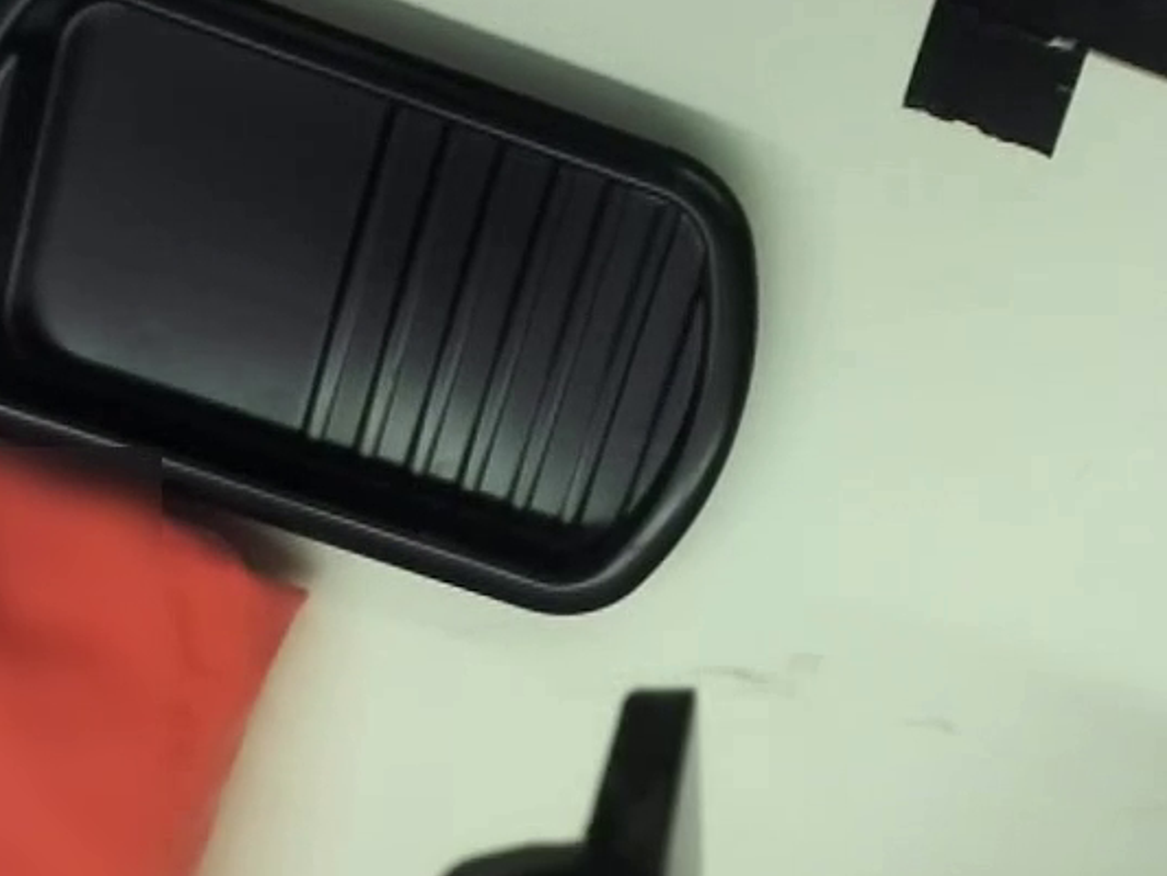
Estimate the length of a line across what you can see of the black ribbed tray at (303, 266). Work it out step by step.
Physical size: about 15.0 cm
Edge pixels: (245, 513), (398, 53)
Apparent size = sqrt((398 - 245)^2 + (513 - 53)^2) = 485 px
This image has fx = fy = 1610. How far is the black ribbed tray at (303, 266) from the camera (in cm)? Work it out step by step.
Depth = focal length * physical size / apparent size = 1610 * 15.0 / 485 = 49.8 cm
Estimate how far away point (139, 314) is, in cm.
50.9
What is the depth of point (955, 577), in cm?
54.4
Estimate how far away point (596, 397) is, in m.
0.517
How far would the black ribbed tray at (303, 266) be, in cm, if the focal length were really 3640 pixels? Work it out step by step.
Depth = focal length * physical size / apparent size = 3640 * 15.0 / 485 = 112.6 cm
